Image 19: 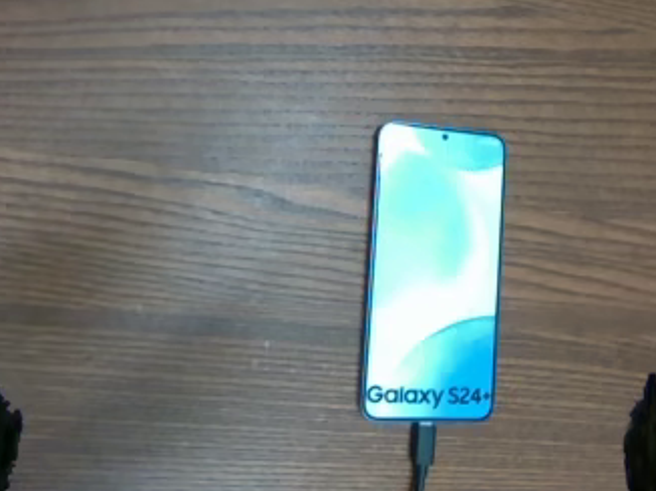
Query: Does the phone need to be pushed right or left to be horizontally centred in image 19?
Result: left
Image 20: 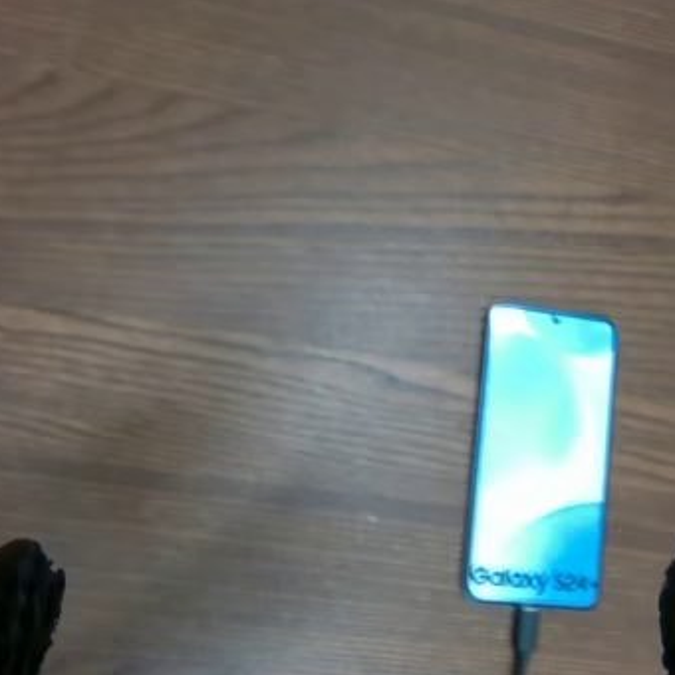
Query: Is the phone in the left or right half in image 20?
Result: right
